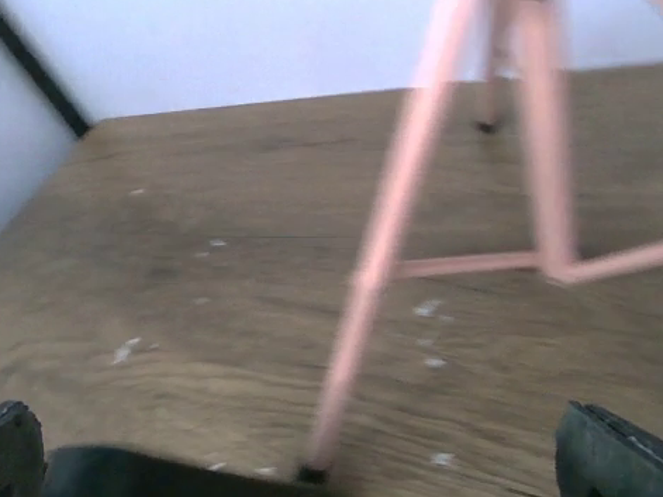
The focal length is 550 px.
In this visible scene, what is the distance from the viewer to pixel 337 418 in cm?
31.3

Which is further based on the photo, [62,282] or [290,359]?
[62,282]

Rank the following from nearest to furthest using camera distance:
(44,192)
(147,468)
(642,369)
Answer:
(147,468)
(642,369)
(44,192)

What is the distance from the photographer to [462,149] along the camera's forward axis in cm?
51.3

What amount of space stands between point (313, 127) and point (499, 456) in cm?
40.9

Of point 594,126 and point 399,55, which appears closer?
point 594,126

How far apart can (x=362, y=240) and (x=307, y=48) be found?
26.9 centimetres

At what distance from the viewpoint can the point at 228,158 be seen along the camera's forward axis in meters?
0.644

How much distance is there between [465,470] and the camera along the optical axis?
33.1cm

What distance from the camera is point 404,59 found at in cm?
59.3

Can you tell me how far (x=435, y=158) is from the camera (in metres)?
0.518

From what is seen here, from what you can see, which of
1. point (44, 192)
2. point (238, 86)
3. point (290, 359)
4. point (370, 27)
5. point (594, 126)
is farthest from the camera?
point (44, 192)

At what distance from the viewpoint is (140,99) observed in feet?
2.614

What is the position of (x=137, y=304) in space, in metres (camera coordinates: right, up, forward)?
(-0.191, -0.055, 0.529)

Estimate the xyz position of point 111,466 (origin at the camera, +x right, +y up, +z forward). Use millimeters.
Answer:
(-73, -72, 177)

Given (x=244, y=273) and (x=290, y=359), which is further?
(x=244, y=273)

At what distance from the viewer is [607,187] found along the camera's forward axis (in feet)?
1.410

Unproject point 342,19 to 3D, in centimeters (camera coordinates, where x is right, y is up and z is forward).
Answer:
(1.2, 24.3, 57.8)

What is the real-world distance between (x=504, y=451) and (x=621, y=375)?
0.273ft

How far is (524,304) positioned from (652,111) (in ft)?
0.697

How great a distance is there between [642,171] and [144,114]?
658mm

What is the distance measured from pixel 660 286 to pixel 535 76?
0.197 m

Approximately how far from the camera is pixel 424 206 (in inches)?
19.03
